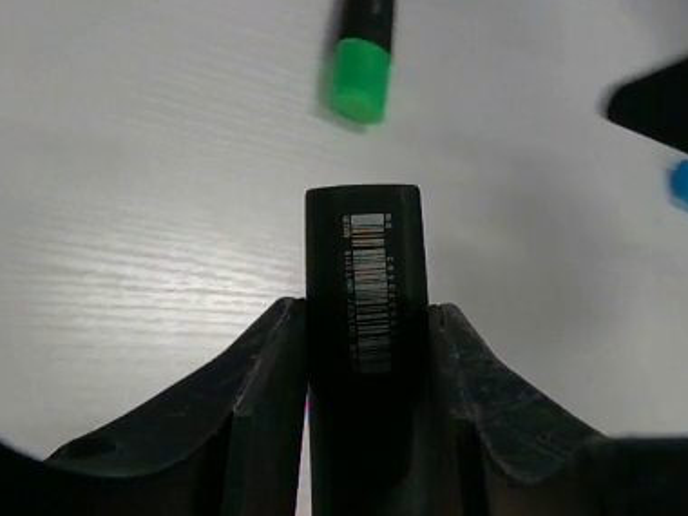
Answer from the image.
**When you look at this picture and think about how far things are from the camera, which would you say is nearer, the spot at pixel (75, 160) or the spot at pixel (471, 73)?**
the spot at pixel (75, 160)

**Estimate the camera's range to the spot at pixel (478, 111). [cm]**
approximately 35.7 centimeters

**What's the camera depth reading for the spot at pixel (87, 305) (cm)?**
approximately 23.6 centimeters

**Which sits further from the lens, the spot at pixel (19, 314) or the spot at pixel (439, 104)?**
the spot at pixel (439, 104)

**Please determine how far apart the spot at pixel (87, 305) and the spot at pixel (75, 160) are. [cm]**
approximately 5.1 centimeters

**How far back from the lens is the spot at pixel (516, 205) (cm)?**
approximately 35.0 centimeters

